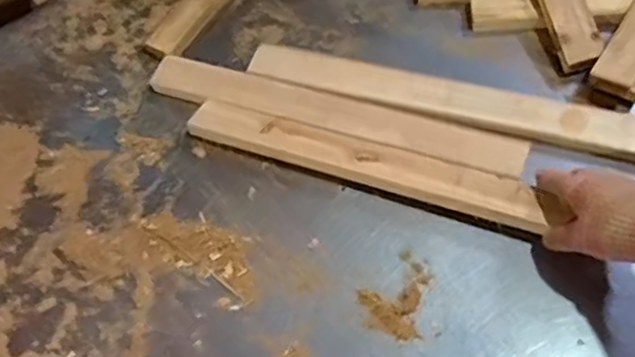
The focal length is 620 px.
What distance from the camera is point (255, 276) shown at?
0.690 m

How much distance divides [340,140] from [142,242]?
0.260 m

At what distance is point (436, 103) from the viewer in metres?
0.769

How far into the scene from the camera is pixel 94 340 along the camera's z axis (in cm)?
67.1

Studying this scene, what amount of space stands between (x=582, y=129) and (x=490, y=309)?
0.831 ft

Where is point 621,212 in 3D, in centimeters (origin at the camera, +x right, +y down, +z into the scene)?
(28.4, 3.2, 56.0)

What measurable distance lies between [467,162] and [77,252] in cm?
46.2

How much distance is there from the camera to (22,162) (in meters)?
0.816

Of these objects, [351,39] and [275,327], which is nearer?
[275,327]

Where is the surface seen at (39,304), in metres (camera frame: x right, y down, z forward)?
(-0.308, 0.143, 0.703)

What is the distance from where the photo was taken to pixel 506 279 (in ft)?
2.125

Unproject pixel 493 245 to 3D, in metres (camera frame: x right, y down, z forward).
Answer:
(0.196, 0.076, 0.673)

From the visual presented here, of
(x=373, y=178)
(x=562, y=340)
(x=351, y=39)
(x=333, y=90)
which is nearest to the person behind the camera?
(x=562, y=340)

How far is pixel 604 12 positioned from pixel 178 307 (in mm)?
659

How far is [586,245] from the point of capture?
57.1 centimetres

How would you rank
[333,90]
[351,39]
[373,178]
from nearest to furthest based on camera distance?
[373,178] → [333,90] → [351,39]

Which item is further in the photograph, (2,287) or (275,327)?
(2,287)

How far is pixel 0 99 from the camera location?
0.880 metres

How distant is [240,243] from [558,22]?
489 millimetres

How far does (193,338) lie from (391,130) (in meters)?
0.332

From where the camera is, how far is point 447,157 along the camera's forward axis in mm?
723

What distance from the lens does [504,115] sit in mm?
738
